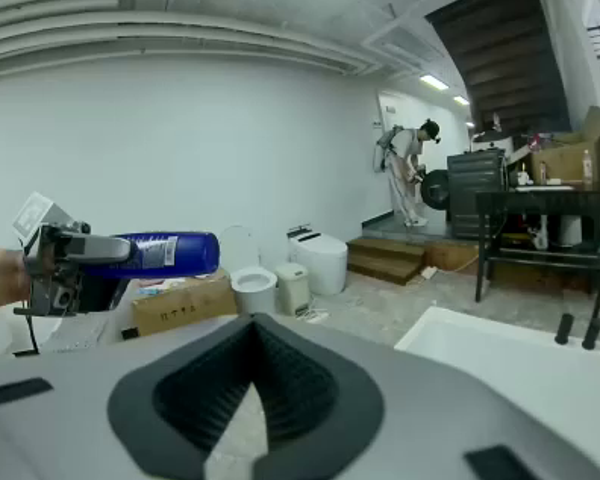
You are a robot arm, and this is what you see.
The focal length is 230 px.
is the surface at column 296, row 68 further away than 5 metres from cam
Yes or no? No
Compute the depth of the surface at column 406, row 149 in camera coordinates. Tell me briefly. Maybe 2.74 metres.
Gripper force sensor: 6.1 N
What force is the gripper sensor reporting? 6.1 N
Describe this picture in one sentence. A gripper on the left holds a blue container in a white-walled room with bathroom fixtures, cardboard boxes and a dark table, while a person in a cap bends over near some steps in the background.
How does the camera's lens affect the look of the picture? The wide-angle lens makes straight lines, such as the ceiling pipes, look curved.
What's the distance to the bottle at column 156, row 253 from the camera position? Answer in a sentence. I'd say 0.21 metres.
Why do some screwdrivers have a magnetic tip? A magnetic tip holds steel screws in place so they are less likely to fall off while being driven.
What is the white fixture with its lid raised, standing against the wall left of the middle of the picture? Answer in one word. Toilet
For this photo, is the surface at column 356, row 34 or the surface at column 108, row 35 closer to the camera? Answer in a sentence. The surface at column 108, row 35 is closer to the camera.
